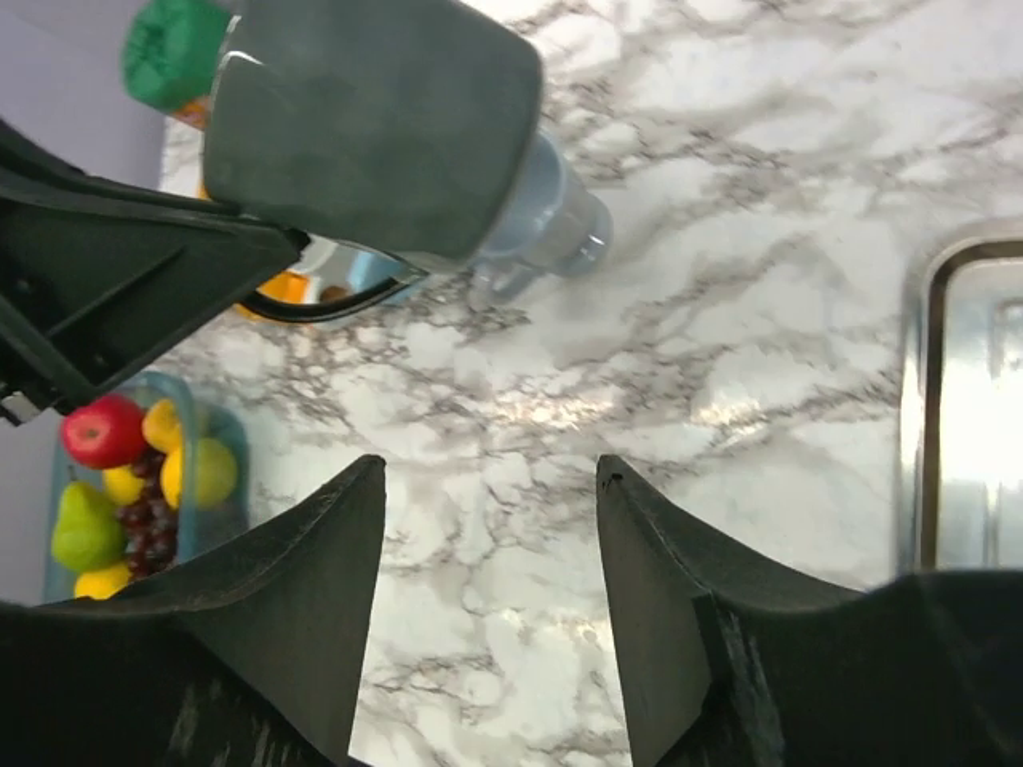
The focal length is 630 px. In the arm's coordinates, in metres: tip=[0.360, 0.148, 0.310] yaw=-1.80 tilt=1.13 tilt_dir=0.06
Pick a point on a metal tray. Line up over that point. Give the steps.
Metal tray: pixel (961, 427)
Spot straight below the gripper: (746, 484)
Offset right in the image ≈ 0.117 m
Offset up in the image ≈ 0.027 m
Image right, in the arm's axes = (cos(yaw), sin(yaw)) = (cos(-1.80), sin(-1.80)) = (-0.227, -0.974)
Image up, in the arm's axes = (-sin(yaw), cos(yaw)) = (0.974, -0.227)
Move = offset right × image right + offset up × image up = 0.117 × (-0.227, -0.974) + 0.027 × (0.974, -0.227) = (0.000, -0.120) m
Goal = tip + move = (0.360, 0.148) + (0.000, -0.120) = (0.360, 0.028) m
Distance to move = √(0.000² + (-0.120)²) = 0.120 m
Lined up already (within 0.02 m)? 0.120 ≥ 0.02, so no
